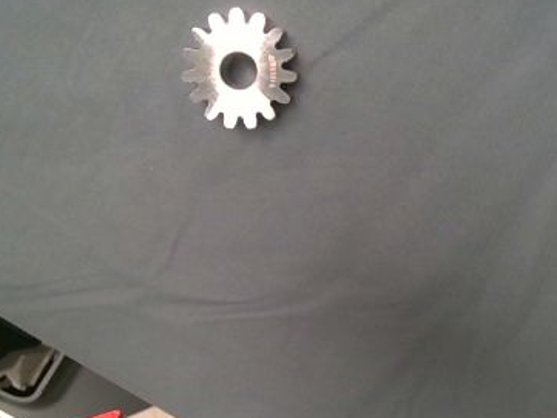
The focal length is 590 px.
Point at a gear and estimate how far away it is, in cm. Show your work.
Location: (232, 39)
Endpoints: (199, 101), (283, 31)
Span in pixels = √((283 - 199)² + (101 - 31)²) = 109 px
Physical span ≈ 5.2 cm
Depth = focal length × physical span / span in pixels = 590 × 5.2 / 109 = 28.1 cm
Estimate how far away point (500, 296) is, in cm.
32.8
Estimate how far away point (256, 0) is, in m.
0.267
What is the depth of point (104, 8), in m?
0.268
